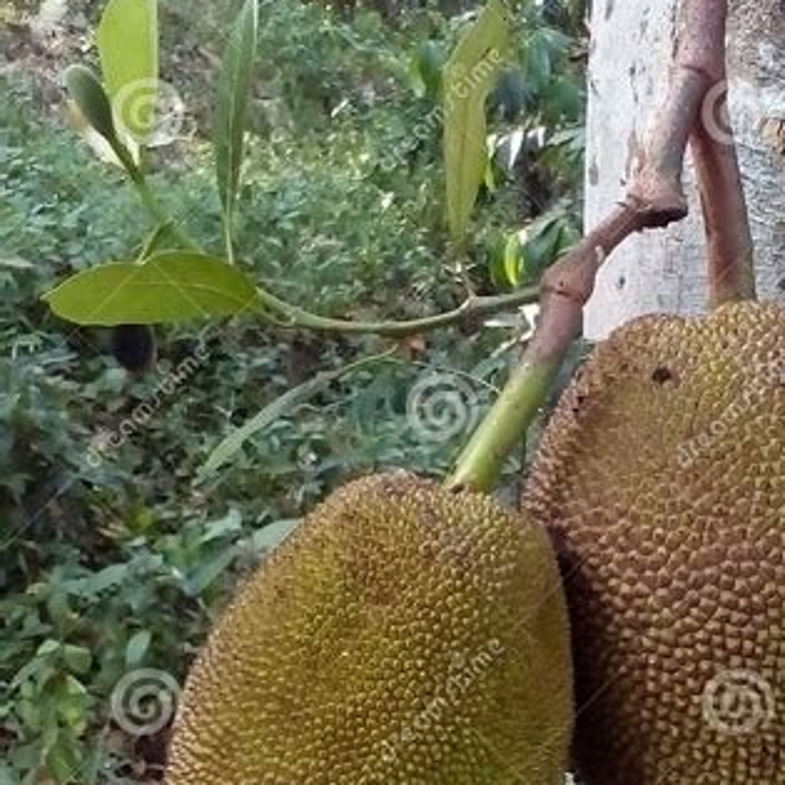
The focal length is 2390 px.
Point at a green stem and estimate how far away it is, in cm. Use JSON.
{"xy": [397, 325], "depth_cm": 145.6}
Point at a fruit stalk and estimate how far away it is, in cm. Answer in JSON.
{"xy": [661, 150], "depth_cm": 134.3}
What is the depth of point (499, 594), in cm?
127.2
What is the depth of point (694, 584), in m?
1.286
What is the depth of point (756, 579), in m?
1.279
